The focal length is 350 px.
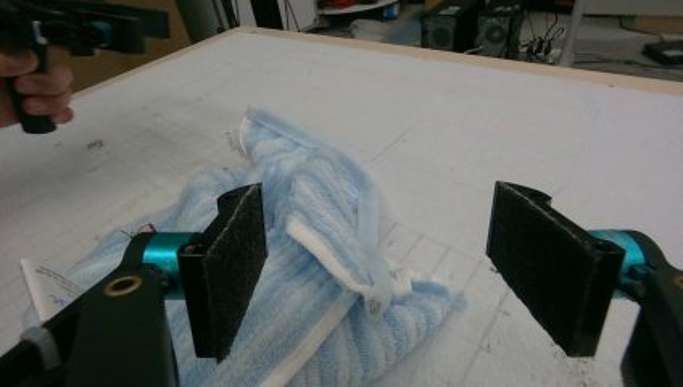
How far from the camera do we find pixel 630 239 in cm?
7.4

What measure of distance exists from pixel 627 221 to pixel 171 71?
0.577 m

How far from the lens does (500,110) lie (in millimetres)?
326

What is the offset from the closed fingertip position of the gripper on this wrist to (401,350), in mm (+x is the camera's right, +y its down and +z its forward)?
(20, 68, 54)

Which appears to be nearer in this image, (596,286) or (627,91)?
(596,286)

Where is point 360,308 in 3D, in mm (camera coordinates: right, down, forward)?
(9, 56, 171)

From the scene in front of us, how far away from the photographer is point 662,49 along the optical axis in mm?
1654

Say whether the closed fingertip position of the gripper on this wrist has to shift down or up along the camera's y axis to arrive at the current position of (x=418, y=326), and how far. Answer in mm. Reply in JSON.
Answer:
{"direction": "down", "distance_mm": 59}

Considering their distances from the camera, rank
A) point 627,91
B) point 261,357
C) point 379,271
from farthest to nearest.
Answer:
1. point 627,91
2. point 379,271
3. point 261,357

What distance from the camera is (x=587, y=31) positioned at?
2008 mm

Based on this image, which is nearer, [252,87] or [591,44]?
[252,87]

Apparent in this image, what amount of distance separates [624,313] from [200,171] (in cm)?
31.2

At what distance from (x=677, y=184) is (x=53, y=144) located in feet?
1.901

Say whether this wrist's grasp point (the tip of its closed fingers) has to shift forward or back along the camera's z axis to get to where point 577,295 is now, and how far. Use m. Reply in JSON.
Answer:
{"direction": "back", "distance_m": 0.043}

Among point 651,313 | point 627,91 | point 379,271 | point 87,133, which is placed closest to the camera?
point 651,313

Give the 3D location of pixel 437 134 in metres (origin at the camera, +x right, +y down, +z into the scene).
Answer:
(0.085, -0.052, 0.310)

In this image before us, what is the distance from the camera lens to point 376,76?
418 mm

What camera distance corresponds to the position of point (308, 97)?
40.0cm

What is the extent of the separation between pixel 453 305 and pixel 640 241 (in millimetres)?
124

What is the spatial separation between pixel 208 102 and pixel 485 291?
14.86 inches

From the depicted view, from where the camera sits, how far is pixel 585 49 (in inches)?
72.63

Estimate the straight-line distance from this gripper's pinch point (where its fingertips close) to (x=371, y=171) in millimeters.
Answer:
172

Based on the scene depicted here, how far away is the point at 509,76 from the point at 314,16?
6.952ft

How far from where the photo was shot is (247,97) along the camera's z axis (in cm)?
42.2

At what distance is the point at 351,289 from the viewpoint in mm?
163

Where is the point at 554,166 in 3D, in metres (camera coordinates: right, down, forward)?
(0.159, -0.019, 0.258)

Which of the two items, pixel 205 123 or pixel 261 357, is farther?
pixel 205 123
